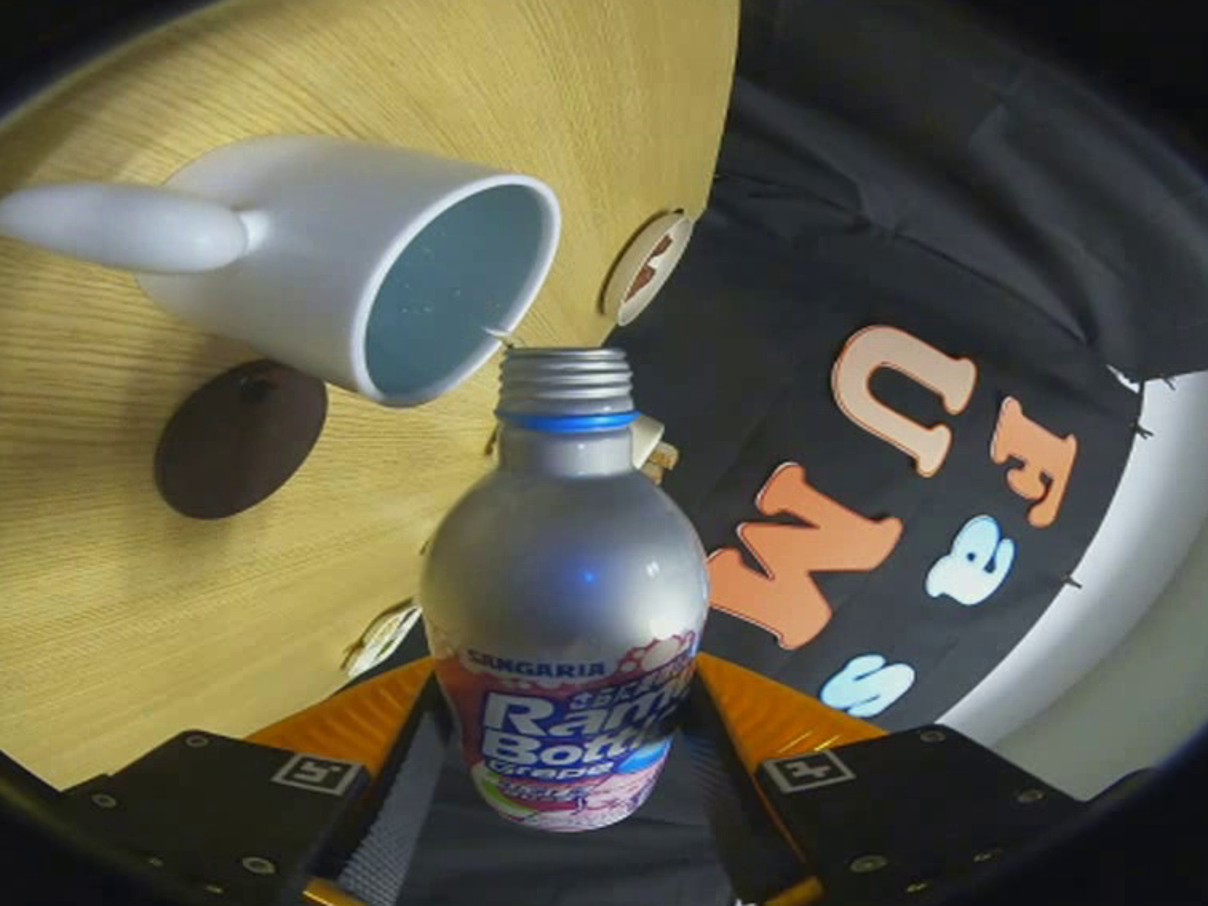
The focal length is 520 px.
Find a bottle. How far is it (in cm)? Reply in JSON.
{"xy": [564, 582], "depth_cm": 9.2}
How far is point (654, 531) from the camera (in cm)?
10.0
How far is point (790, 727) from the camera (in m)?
0.09
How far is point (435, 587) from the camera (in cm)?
10.4
